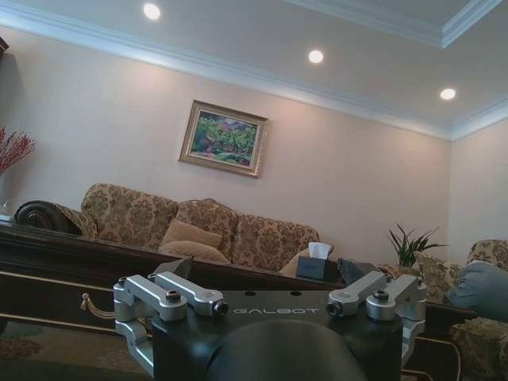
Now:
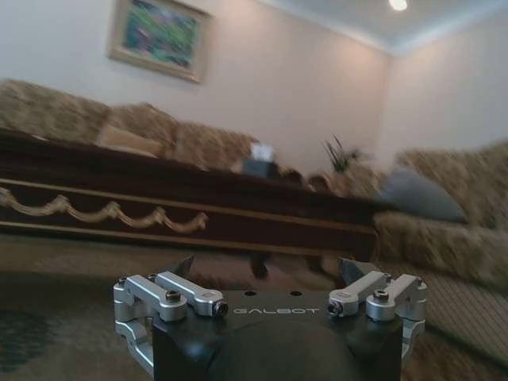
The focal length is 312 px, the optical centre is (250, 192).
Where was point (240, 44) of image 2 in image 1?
[296, 141]
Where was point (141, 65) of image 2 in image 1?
[207, 165]
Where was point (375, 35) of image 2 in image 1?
[429, 124]
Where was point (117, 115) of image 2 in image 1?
[182, 210]
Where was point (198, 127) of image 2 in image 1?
[256, 219]
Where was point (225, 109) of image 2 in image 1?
[283, 201]
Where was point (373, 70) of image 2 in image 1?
[432, 156]
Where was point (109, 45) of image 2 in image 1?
[181, 151]
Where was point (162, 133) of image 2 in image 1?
[223, 226]
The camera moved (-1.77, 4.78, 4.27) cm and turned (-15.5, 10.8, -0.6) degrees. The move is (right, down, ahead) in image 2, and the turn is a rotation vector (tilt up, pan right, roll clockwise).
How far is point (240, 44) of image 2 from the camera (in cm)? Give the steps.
Same point in image 1: (296, 141)
Lens distortion: small
With the camera's turn undone = (296, 141) rotated by (15.5, -10.8, 0.6) degrees = (239, 49)
Shift in y = 49 − 44 = 5 px, too small to triangulate
Depth ≈ 295.7 cm
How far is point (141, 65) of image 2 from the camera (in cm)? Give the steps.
Same point in image 1: (207, 165)
Lens distortion: small
With the camera's turn undone = (207, 165) rotated by (15.5, -10.8, 0.6) degrees = (140, 71)
Shift in y = 71 − 65 = 6 px, too small to triangulate
Depth ≈ 264.6 cm
